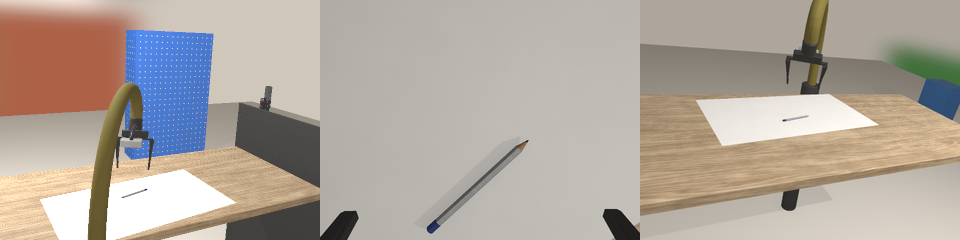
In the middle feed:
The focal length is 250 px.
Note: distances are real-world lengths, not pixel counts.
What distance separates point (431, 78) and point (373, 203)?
0.408 feet

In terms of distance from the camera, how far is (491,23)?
0.675 feet

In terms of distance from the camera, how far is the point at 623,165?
8.62 inches

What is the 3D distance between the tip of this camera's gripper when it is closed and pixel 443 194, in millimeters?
126

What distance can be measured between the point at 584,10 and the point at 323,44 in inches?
8.71

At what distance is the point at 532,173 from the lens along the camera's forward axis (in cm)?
22.0

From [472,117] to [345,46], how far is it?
12.3 cm

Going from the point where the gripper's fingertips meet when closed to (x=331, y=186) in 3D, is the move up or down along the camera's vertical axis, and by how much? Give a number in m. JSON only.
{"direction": "down", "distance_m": 0.020}

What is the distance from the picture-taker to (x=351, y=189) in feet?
0.724

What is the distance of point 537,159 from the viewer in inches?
8.59

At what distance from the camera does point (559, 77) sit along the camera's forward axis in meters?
0.210

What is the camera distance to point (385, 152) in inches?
8.55

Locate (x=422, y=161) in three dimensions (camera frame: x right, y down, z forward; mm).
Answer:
(-51, 37, 218)

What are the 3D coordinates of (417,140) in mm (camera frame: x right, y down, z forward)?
(-55, 18, 216)

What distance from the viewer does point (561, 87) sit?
0.211 m

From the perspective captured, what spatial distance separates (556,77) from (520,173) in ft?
0.297

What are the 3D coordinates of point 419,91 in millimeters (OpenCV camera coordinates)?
(-52, -25, 212)

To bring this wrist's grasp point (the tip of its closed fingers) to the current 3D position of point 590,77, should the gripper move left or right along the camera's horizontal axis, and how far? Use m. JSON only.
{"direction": "right", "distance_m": 0.094}

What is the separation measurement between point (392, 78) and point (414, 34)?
4.2 cm

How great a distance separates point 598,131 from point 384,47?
19.8 centimetres

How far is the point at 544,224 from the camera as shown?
0.225 m

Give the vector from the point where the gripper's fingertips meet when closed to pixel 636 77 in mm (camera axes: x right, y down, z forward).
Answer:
(134, -76, 107)
